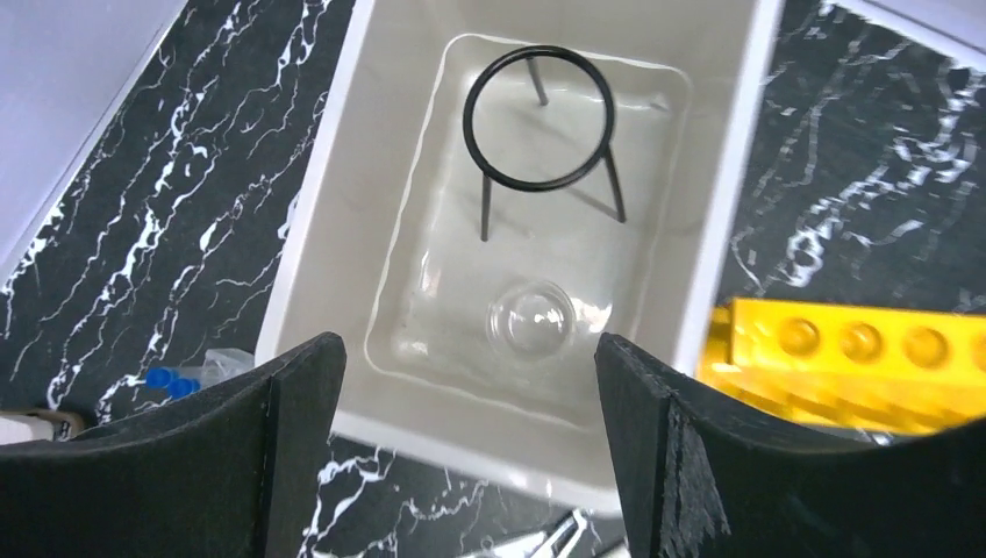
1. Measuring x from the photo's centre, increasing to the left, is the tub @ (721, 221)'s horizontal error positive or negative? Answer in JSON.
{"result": "negative"}
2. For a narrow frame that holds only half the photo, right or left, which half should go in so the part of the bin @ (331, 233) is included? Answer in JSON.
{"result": "left"}
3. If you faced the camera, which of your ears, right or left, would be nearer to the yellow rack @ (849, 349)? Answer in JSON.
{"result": "left"}
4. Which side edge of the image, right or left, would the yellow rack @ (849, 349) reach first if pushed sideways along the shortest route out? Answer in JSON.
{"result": "right"}
